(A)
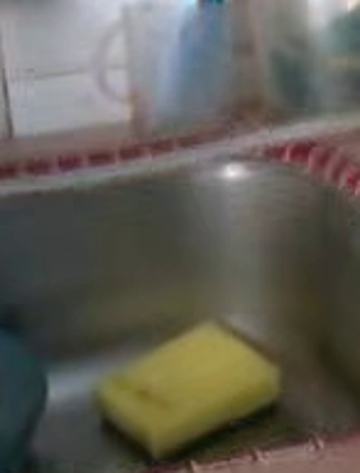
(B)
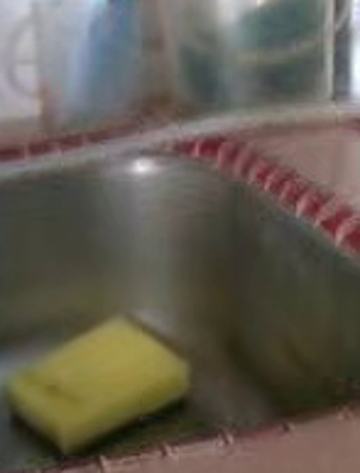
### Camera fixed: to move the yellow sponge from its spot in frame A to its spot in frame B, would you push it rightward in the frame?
No

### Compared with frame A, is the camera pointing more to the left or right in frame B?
Right

